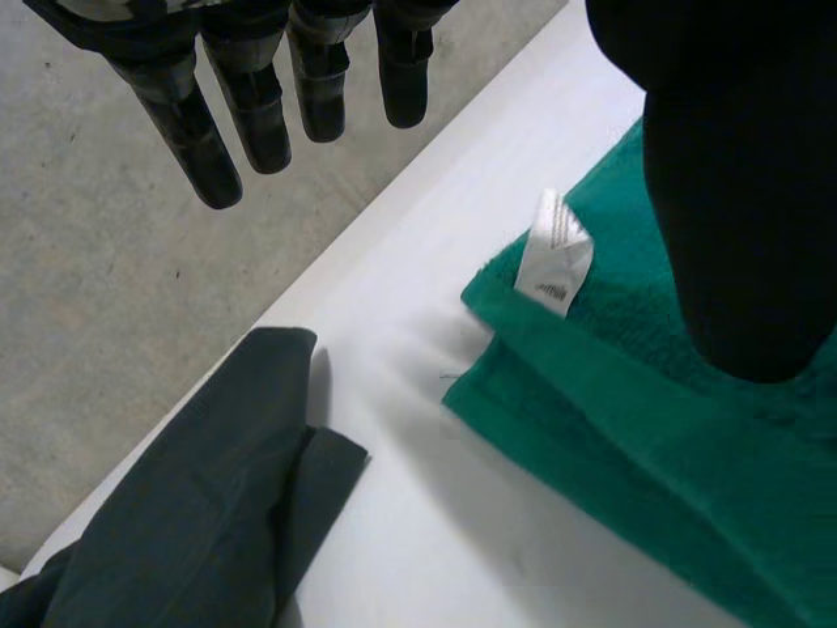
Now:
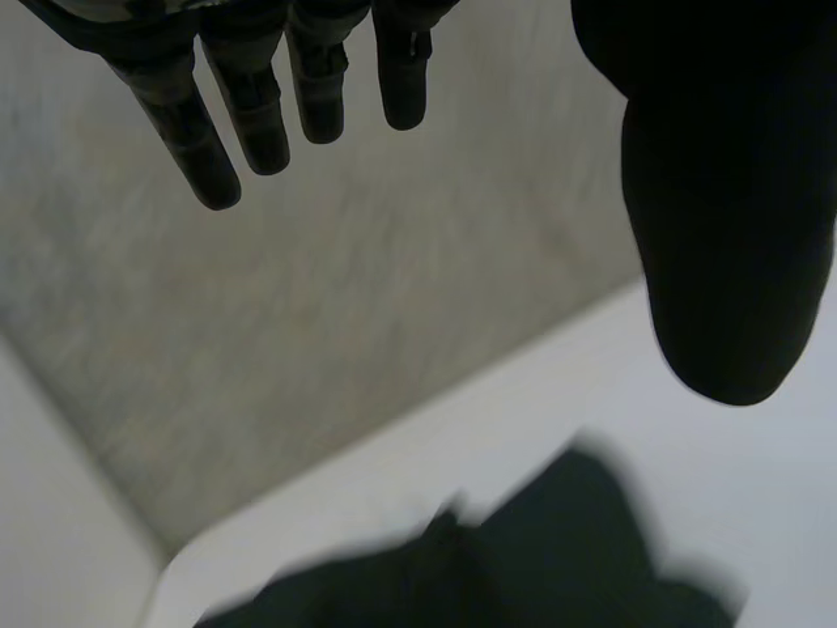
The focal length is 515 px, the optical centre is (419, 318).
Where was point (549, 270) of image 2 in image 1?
[326, 162]
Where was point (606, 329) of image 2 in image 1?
[386, 206]
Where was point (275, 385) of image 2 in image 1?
[65, 370]
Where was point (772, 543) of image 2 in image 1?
[416, 384]
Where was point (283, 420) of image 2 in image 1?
[91, 402]
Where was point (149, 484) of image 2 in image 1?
out of view
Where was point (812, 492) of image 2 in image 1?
[462, 318]
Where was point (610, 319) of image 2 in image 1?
[393, 195]
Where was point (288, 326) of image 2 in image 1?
[51, 306]
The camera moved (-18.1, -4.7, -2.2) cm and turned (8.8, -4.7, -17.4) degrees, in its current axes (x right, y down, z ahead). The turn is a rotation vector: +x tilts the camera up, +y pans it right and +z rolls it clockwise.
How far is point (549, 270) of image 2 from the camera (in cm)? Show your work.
In image 1: (326, 162)
Lens distortion: small
Without the rotation = (326, 162) rotated by (-8.8, 4.7, 17.4) degrees = (408, 232)
Parallax in x = 408 - 549 = -141 px
Pixels from centre = 408 - 419 = -11 px
Depth = (focal length · move right - pixels from centre · move ahead) / parallax = (515 · (-18.1) - (-11) · (-2.2)) / (-141) = (-9321.5 - 24.2) / (-141) = -9345.7 / (-141) = 66.3 cm
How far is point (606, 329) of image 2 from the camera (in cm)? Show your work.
In image 1: (386, 206)
Lens distortion: small
Without the rotation = (386, 206) rotated by (-8.8, 4.7, 17.4) degrees = (450, 287)
Parallax in x = 450 - 606 = -156 px
Pixels from centre = 450 - 419 = 31 px
Depth = (focal length · move right - pixels from centre · move ahead) / parallax = (515 · (-18.1) - 31 · (-2.2)) / (-156) = (-9321.5 - (-68.2)) / (-156) = -9253.3 / (-156) = 59.3 cm
